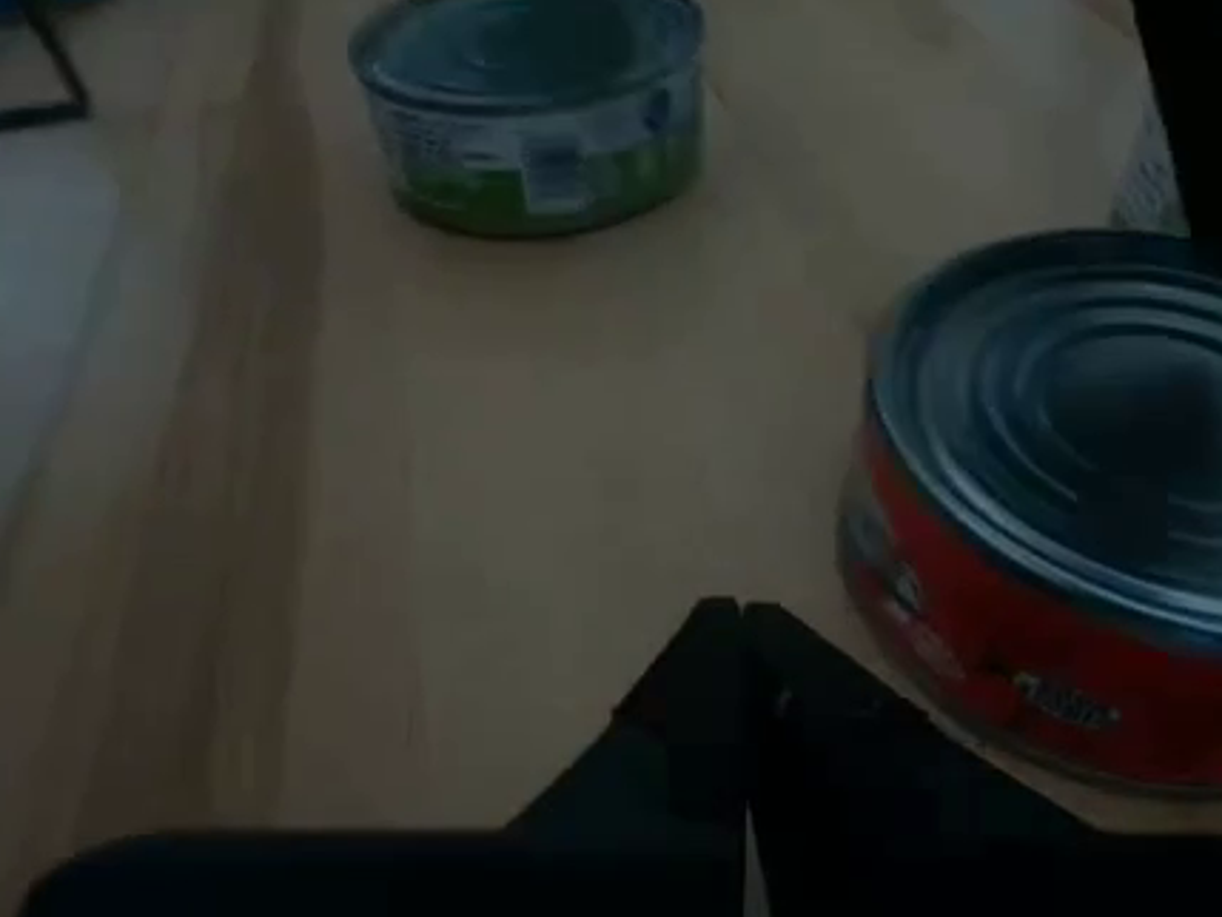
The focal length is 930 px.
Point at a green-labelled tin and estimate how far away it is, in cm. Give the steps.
Location: (531, 72)
Opposite edges: (371, 105), (699, 105)
Size in pixels = 699 - 371 = 328 px
Actual size: about 7.4 cm
Depth = focal length * actual size / size in pixels = 930 * 7.4 / 328 = 21.0 cm
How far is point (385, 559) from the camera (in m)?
0.150
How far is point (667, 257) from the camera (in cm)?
20.8
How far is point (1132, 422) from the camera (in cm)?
11.3
